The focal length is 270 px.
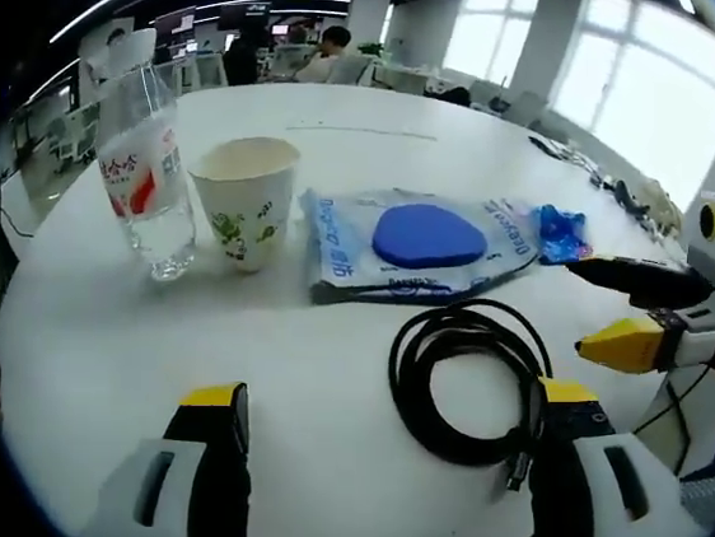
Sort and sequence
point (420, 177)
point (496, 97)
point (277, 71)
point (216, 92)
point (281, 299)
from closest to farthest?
point (281, 299) → point (420, 177) → point (216, 92) → point (496, 97) → point (277, 71)

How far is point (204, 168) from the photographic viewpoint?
15.0 cm

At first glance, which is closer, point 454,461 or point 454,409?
point 454,461

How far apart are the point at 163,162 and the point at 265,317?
0.12 m

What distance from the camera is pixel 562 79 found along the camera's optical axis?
4.970 ft

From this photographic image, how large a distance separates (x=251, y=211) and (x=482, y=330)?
17.8cm

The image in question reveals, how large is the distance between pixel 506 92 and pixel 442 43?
2.00m

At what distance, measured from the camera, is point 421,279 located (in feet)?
0.65

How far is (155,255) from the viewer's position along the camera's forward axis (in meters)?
0.15

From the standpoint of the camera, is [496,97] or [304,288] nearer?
[304,288]

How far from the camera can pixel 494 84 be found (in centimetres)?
245.6

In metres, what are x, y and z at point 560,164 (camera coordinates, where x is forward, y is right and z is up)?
(0.668, 0.674, 0.357)

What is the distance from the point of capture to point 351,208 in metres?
0.24

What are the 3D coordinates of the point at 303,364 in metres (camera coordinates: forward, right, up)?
(0.151, -0.033, -0.056)

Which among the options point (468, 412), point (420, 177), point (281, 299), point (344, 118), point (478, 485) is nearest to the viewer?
point (478, 485)

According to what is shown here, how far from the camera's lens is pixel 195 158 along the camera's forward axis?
1.046 ft

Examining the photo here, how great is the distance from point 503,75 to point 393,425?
12.237 ft

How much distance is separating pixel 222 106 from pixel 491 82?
3.48 meters

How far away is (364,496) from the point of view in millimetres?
100

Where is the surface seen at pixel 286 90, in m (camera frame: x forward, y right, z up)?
(0.686, -0.232, 0.548)

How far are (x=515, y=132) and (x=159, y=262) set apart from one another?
3.814 feet

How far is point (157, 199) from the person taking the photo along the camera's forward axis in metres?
0.13

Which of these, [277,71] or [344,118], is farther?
[277,71]
